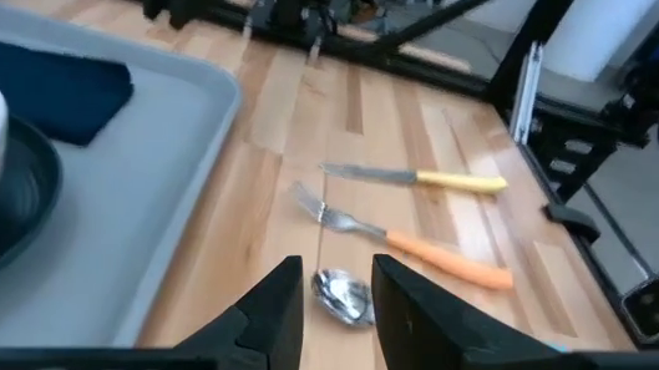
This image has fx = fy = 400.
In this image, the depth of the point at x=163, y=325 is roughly 237 mm.
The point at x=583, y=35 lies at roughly 3579 mm from the camera.
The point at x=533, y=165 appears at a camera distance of 563 mm.
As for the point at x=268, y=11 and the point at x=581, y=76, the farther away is the point at x=581, y=76.
